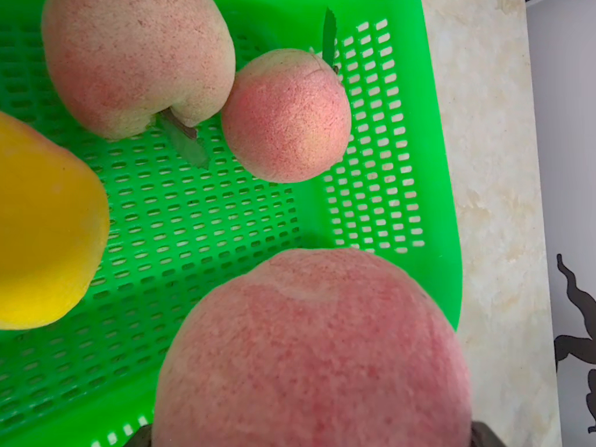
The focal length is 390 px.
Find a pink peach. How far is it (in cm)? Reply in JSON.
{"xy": [311, 406], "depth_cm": 7.1}
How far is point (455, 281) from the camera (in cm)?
23.9
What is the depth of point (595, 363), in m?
0.585
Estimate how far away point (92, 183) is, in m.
0.148
